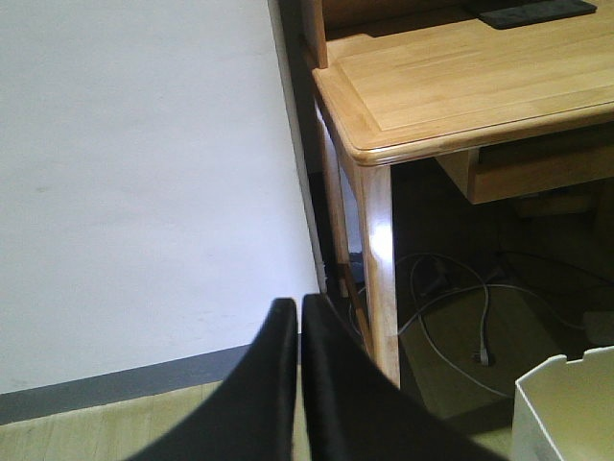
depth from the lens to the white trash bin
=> About 643 millimetres
